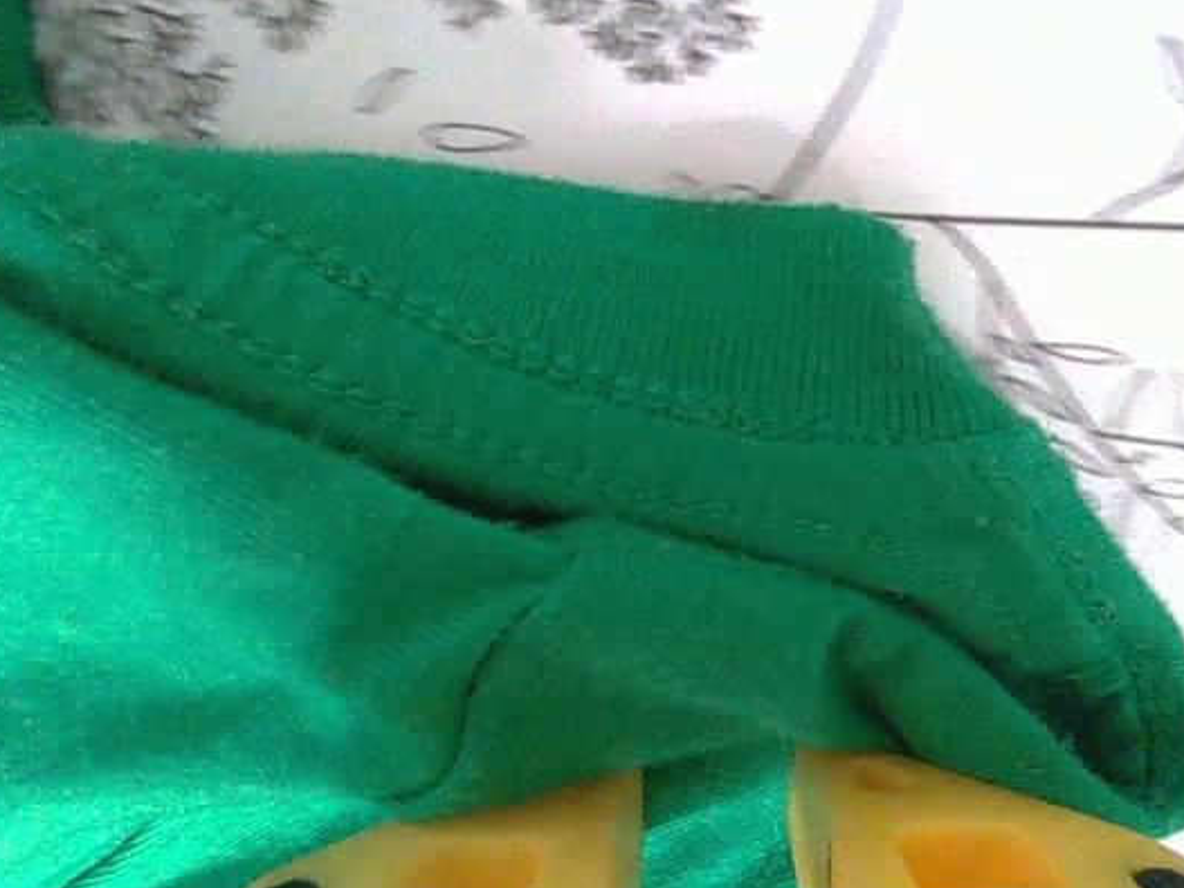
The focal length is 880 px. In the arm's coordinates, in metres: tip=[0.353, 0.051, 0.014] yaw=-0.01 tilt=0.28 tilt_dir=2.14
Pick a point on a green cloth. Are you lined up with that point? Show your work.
Green cloth: at (423, 491)
Where the gripper would land: (723, 778)
Error right in the picture ≈ -0.022 m
Error up in the picture ≈ 0.035 m
Picture right, in the arm's axes = (cos(yaw), sin(yaw)) = (cos(-0.01), sin(-0.01)) = (1.000, -0.010)
Picture up, in the arm's axes = (-sin(yaw), cos(yaw)) = (0.010, 1.000)
Move = error right * picture right + error up * picture up = -0.022 * (1.000, -0.010) + 0.035 * (0.010, 1.000) = (-0.022, 0.035) m
Goal = tip + move = (0.353, 0.051) + (-0.022, 0.035) = (0.331, 0.086) m
Length of the move = sqrt((-0.022)^2 + 0.035^2) = 0.041 m
Lined up (within 0.02 m)? 0.041 >= 0.02, so no
